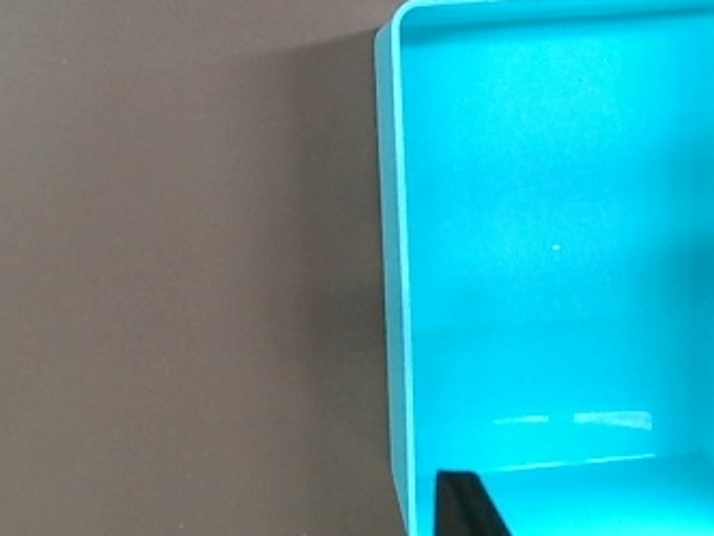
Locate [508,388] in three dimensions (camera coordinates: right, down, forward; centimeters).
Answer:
(9.7, 7.7, 57.2)

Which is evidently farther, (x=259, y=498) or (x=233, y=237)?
(x=259, y=498)

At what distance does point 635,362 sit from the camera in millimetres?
580

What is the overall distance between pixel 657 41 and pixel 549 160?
9.9cm

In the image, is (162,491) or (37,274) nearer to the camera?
(37,274)

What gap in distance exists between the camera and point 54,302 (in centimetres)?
51.2

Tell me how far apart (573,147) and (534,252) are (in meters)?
0.07

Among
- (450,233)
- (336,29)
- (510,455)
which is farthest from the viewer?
(510,455)

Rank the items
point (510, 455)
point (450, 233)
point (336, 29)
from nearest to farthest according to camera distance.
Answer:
1. point (336, 29)
2. point (450, 233)
3. point (510, 455)

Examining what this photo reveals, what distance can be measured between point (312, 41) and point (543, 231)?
0.625ft

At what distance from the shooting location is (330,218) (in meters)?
0.53

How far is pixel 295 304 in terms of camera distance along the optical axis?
53.7 centimetres

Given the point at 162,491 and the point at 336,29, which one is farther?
the point at 162,491

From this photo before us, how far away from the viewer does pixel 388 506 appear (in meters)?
0.58

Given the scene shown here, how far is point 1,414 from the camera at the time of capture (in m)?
0.52

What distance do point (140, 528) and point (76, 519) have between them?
0.04 m

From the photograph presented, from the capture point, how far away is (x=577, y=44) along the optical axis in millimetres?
527

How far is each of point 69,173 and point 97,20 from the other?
95 millimetres

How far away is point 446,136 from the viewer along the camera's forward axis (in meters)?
0.53

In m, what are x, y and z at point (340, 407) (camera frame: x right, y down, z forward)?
(-0.012, 0.090, 0.559)

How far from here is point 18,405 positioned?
1.719 ft

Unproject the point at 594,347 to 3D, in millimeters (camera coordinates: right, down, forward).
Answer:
(153, 50, 574)

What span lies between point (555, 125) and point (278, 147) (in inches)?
6.90
